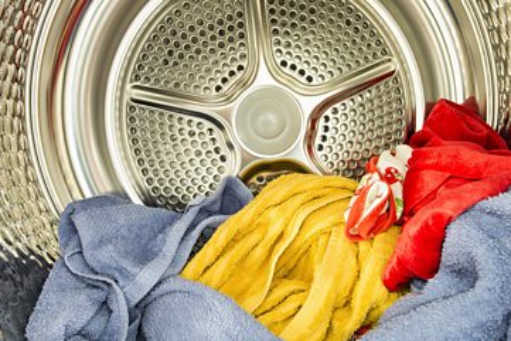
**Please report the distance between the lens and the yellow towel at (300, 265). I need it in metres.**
1.05 metres

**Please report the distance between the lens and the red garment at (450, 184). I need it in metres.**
0.96 metres

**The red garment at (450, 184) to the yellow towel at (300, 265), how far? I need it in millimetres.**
184 millimetres

